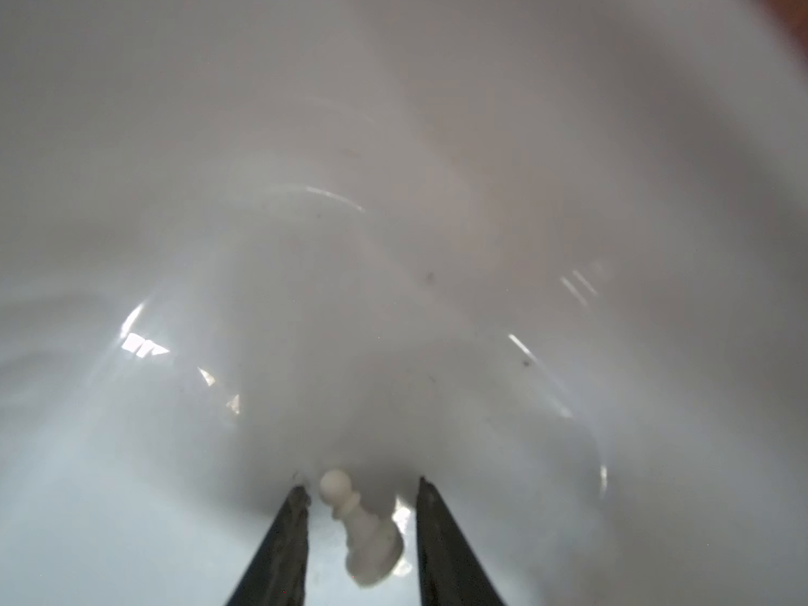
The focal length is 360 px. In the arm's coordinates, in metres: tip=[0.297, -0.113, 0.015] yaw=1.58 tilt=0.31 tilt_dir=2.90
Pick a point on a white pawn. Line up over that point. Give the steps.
White pawn: at (375, 539)
Going straight down, the gripper lands at: (361, 506)
Gap right in the picture ~ 0.003 m
Gap up in the picture ~ -0.002 m
Picture right, in the arm's axes = (cos(yaw), sin(yaw)) = (cos(1.58), sin(1.58)) = (-0.009, 1.000)
Picture up, in the arm's axes = (-sin(yaw), cos(yaw)) = (-1.000, -0.009)
Move = gap right * picture right + gap up * picture up = 0.003 * (-0.009, 1.000) + (-0.002) * (-1.000, -0.009) = (0.002, 0.003) m
Target = tip + move = (0.297, -0.113) + (0.002, 0.003) = (0.299, -0.110) m
Distance to move = sqrt(0.002**2 + 0.003**2) = 0.004 m
Lined up before the move (within 0.02 m)? 0.004 < 0.02, so yes
